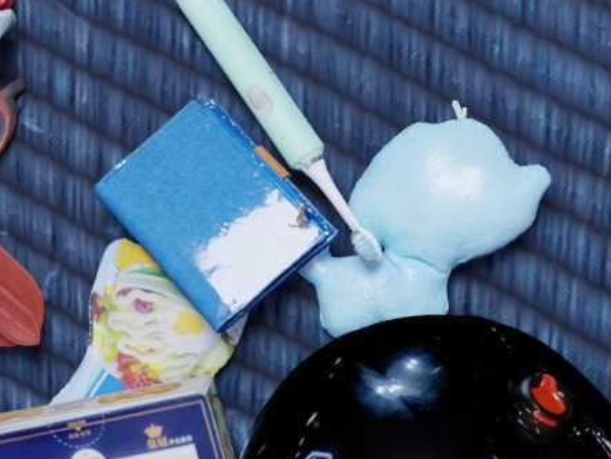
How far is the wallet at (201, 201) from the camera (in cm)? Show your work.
Endpoints: (149, 137), (281, 284)
True size ≈ 13.0 cm
Size in the image = √((281 - 149)² + (284 - 137)²) = 198 px
Focal length ≈ 1260 px
Depth = focal length · true size / size in the image = 1260 · 13.0 / 198 = 82.7 cm
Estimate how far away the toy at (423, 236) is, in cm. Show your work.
Endpoints: (501, 141), (321, 325)
True size ≈ 16.8 cm
Size in the image = √((501 - 321)² + (325 - 141)²) = 257 px
Depth = focal length · true size / size in the image = 1260 · 16.8 / 257 = 82.4 cm
